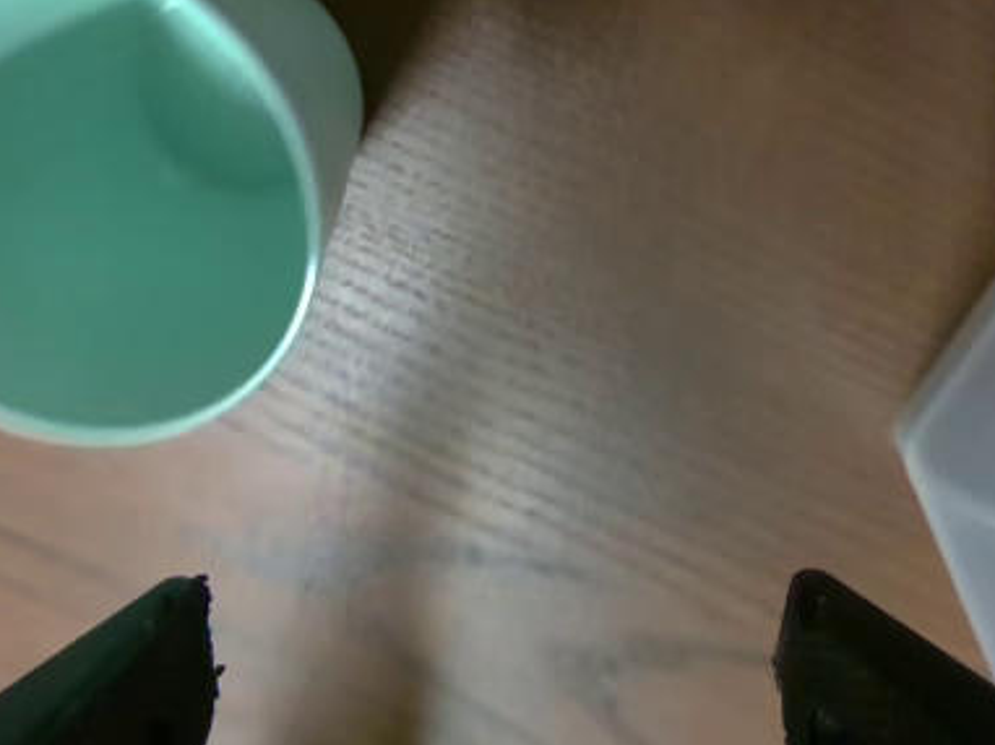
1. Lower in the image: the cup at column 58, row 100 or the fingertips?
The fingertips
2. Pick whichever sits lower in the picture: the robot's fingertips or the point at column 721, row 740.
The point at column 721, row 740
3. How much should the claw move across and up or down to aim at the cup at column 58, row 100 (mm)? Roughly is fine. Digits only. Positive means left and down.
82, -38
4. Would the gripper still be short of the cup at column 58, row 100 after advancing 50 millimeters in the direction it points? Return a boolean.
True
